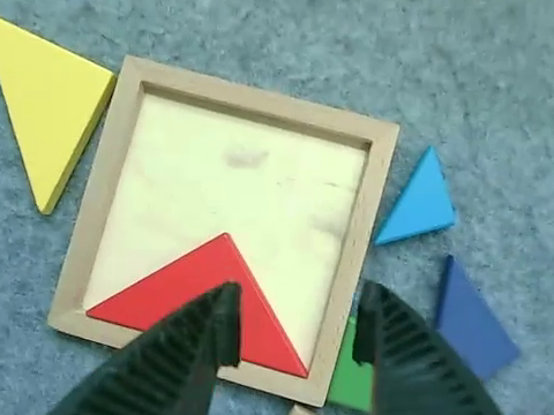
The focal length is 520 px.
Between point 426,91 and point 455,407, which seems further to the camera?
point 426,91

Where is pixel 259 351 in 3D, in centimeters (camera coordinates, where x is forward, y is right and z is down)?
(21.5, -0.7, 5.9)

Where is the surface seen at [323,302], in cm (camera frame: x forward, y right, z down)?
(22.0, 2.0, 4.0)

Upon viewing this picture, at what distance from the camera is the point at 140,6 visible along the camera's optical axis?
0.239m

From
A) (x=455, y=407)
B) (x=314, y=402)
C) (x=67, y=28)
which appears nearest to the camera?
(x=455, y=407)

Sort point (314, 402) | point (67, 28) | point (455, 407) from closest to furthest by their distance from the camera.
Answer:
1. point (455, 407)
2. point (314, 402)
3. point (67, 28)

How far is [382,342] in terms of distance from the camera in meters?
0.106

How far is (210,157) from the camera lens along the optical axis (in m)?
0.229

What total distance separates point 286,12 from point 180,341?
175 mm

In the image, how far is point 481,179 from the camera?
0.225m

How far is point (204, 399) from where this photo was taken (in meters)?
0.108

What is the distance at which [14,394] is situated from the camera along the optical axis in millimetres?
229

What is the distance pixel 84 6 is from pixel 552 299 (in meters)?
0.245

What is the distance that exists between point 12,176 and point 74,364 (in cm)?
8.9

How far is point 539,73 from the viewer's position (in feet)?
0.745

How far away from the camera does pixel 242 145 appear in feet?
0.751

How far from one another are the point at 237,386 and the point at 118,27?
0.559ft

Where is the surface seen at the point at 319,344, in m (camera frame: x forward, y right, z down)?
(0.215, 0.017, 0.056)

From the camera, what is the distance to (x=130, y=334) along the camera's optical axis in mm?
221

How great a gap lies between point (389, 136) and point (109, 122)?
12.2 centimetres

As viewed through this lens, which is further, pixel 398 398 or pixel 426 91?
pixel 426 91

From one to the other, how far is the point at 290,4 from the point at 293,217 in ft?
0.317
